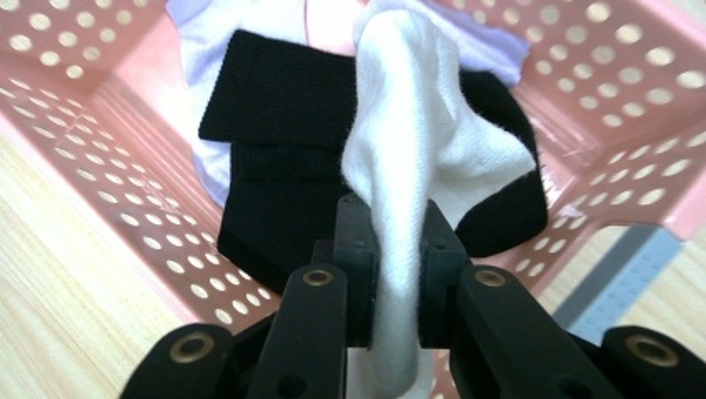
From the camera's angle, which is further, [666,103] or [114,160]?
[114,160]

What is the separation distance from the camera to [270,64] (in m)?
0.220

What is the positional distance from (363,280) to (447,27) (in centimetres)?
16.9

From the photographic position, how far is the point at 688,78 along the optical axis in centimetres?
14.3

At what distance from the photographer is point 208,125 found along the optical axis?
21.8 cm

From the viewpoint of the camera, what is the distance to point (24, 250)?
236 mm

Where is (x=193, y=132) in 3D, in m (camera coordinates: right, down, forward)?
(-0.099, -0.043, 0.227)

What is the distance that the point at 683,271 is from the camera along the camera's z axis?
0.199 metres

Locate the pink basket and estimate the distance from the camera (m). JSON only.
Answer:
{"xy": [100, 167], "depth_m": 0.176}

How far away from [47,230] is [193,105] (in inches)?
5.04

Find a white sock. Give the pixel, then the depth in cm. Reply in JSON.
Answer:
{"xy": [417, 157], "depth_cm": 7.7}

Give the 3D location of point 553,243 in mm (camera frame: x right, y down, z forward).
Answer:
(98, 21, 175)

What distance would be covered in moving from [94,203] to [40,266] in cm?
13.6

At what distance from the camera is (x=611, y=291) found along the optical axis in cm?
12.5

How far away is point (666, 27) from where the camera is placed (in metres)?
0.134

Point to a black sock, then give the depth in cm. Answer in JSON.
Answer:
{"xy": [283, 142], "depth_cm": 19.7}

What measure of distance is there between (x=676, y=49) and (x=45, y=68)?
30.8 centimetres

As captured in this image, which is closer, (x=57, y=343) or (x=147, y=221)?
(x=147, y=221)

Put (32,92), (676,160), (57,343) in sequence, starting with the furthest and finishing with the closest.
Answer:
(57,343) → (32,92) → (676,160)

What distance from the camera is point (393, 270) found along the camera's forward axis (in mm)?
77
